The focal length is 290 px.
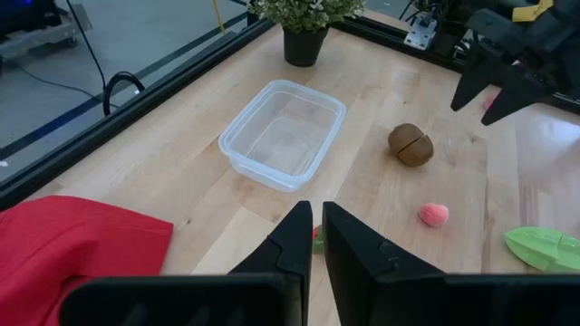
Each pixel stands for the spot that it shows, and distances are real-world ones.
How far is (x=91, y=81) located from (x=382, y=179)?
202.1cm

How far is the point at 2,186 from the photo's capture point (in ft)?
1.016

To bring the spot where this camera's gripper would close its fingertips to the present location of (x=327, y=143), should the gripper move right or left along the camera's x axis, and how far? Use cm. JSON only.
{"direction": "right", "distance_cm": 3.4}

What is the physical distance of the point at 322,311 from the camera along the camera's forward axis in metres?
0.286

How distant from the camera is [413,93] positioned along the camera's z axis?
0.562 m

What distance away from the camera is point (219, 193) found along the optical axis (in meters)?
0.358

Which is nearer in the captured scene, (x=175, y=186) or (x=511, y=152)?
(x=175, y=186)

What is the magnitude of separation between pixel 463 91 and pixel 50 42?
2403mm

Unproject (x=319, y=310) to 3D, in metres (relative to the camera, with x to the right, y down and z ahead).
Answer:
(0.027, 0.141, 0.287)

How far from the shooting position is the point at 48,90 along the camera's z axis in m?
1.693

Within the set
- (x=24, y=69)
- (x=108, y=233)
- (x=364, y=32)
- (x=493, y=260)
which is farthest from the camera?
(x=24, y=69)

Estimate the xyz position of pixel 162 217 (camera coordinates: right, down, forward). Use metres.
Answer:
(-0.145, 0.058, 0.327)

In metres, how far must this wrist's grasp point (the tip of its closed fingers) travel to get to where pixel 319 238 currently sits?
0.216

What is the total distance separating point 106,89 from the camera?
4.402ft

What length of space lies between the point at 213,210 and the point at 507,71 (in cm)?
35.5

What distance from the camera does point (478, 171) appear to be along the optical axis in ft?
1.452

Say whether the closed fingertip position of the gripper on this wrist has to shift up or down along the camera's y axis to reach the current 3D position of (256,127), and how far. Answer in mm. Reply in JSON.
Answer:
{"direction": "up", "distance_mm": 74}

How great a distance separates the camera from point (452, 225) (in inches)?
14.67

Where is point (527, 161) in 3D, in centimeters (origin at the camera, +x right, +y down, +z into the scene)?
(38.5, -0.7, 47.5)

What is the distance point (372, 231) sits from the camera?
7.9cm

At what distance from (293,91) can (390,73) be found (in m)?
0.265

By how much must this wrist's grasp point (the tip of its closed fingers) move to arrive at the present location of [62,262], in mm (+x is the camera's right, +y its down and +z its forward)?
(-198, 60, 129)

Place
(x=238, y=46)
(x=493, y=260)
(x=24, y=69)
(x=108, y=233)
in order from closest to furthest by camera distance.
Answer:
1. (x=108, y=233)
2. (x=493, y=260)
3. (x=238, y=46)
4. (x=24, y=69)

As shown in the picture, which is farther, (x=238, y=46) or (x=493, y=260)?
(x=238, y=46)

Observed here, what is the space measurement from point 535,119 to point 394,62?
0.290 m

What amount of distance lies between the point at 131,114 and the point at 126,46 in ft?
7.044

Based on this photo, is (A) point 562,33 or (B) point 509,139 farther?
(B) point 509,139
